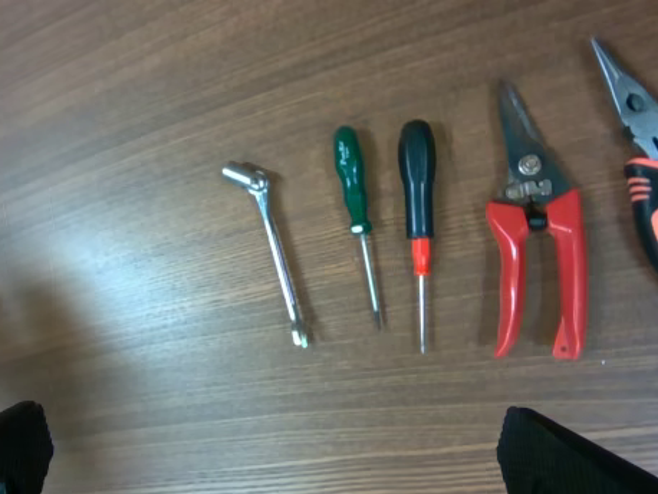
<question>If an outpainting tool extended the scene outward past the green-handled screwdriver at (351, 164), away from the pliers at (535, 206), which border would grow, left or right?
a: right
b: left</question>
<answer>b</answer>
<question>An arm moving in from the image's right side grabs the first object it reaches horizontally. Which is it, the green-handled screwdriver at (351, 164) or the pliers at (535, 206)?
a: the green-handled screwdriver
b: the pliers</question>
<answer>b</answer>
